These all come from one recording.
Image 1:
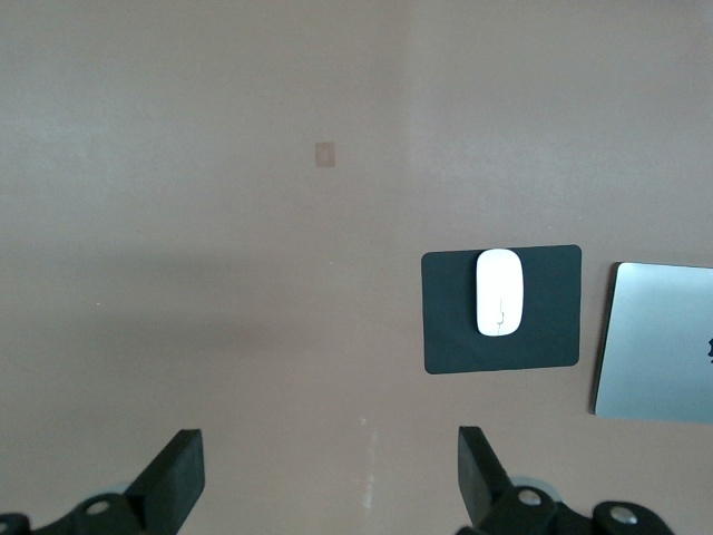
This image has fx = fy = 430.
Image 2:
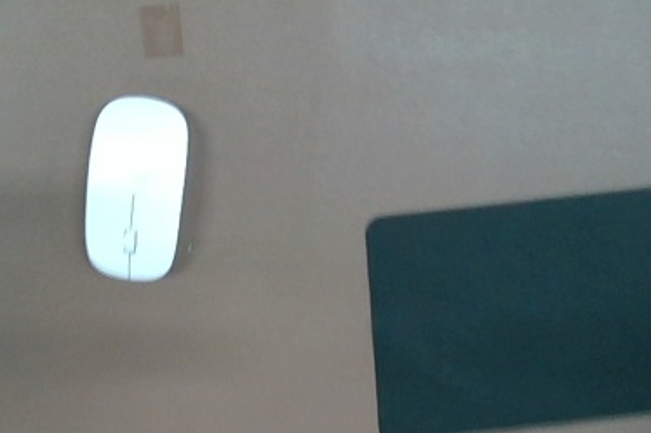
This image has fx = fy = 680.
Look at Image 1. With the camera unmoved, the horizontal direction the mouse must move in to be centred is left.
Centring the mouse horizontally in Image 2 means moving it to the right.
